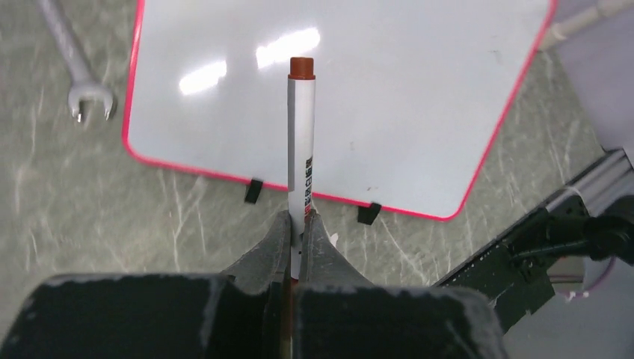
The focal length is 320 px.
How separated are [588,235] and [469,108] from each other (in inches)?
10.57

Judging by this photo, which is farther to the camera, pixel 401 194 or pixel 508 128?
pixel 508 128

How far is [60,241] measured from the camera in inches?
12.51

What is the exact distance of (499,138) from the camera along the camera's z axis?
544 mm

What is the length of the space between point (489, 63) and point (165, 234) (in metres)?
0.416

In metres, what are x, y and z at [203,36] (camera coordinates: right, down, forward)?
(-0.106, -0.136, 0.301)

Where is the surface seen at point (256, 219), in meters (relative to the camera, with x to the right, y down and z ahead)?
(-0.071, 0.045, 0.386)

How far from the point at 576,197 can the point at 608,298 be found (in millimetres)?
186

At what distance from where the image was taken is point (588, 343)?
0.536 meters

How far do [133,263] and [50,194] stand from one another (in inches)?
4.17

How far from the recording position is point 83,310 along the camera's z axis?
0.036 meters

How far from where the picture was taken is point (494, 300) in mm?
482

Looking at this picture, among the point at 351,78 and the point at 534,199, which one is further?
the point at 534,199

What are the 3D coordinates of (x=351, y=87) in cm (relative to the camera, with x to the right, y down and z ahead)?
(3.8, -10.1, 34.9)

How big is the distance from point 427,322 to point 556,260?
64.1 centimetres

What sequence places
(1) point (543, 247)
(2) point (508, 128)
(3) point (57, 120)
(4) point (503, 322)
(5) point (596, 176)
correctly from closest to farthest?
(3) point (57, 120) < (4) point (503, 322) < (1) point (543, 247) < (2) point (508, 128) < (5) point (596, 176)

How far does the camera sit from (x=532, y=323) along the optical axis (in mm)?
502

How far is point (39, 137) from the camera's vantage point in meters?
0.326

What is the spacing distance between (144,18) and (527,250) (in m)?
0.599

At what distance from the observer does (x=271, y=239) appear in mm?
116

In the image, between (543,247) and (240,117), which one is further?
(543,247)

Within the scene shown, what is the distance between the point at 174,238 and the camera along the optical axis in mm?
353

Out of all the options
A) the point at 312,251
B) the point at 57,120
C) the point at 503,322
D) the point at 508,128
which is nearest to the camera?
the point at 312,251
